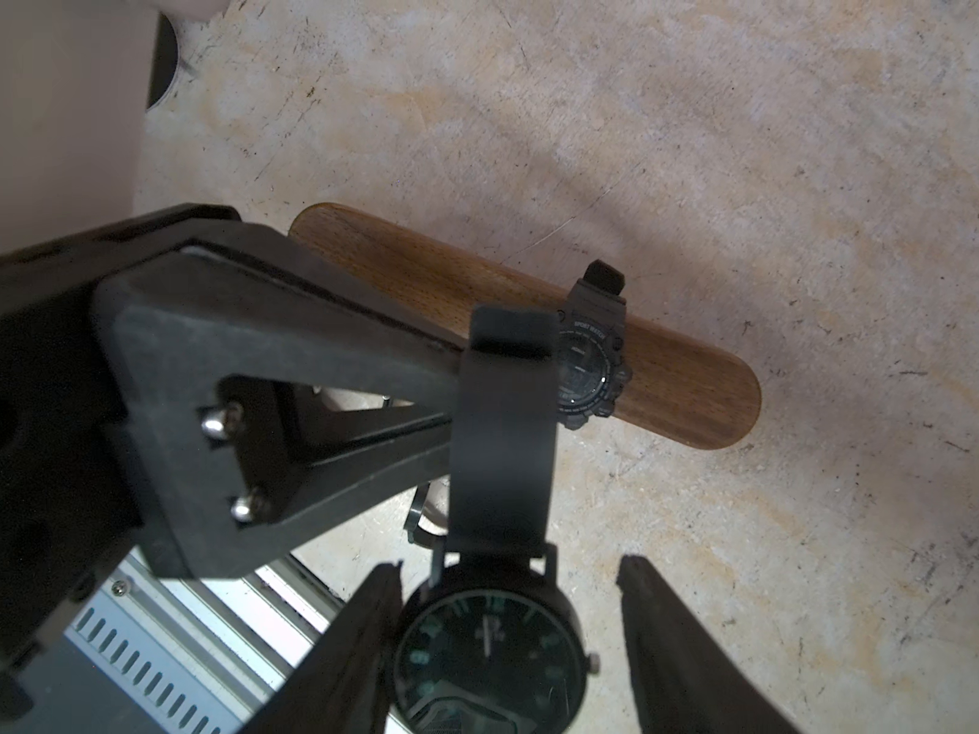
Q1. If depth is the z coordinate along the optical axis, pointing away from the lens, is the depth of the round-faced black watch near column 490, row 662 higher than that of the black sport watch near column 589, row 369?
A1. No

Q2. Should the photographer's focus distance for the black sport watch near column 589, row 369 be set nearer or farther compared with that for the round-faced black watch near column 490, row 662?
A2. Farther

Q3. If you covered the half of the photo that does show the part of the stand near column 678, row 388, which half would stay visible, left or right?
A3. Left

